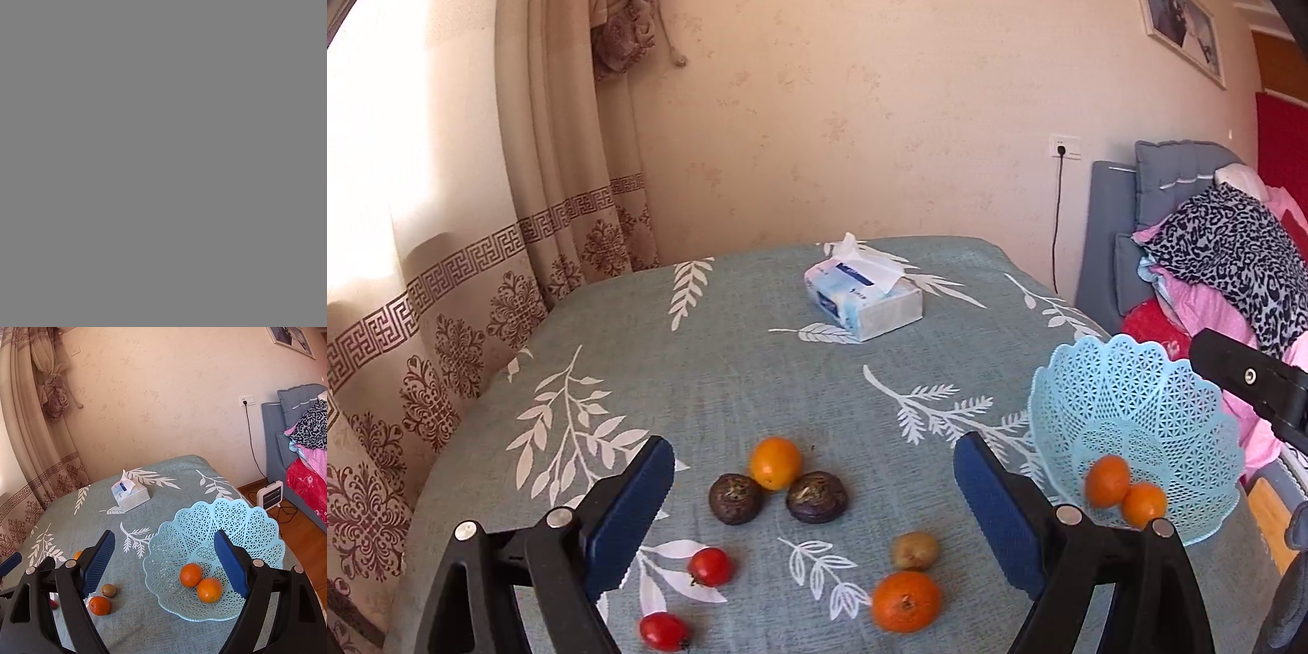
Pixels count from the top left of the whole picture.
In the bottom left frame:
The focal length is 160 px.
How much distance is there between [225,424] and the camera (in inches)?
45.84

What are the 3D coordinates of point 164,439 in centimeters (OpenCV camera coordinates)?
(0.7, -40.1, 118.1)

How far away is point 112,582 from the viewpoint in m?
0.252

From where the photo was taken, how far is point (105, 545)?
9.5 centimetres

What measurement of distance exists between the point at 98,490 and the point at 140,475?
0.584ft

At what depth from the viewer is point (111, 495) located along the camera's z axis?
1.831ft

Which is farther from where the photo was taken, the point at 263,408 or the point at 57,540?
the point at 263,408

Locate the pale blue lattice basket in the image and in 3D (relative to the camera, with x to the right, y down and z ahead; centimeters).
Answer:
(245, 520), at (14.6, 5.4, 24.6)

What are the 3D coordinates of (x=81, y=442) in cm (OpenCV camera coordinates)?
(-67.7, -39.8, 110.3)

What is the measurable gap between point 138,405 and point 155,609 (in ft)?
3.956

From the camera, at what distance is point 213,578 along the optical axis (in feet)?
0.618

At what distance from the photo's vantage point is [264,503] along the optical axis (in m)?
1.070

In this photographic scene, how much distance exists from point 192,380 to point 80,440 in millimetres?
1028

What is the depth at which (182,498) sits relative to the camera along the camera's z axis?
1.371 ft

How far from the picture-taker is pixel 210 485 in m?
0.432

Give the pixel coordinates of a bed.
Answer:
[316,458]

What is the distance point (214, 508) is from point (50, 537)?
1.747 ft

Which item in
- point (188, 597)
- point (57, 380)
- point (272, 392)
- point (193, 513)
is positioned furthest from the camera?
point (272, 392)

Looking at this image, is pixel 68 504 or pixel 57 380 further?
pixel 57 380
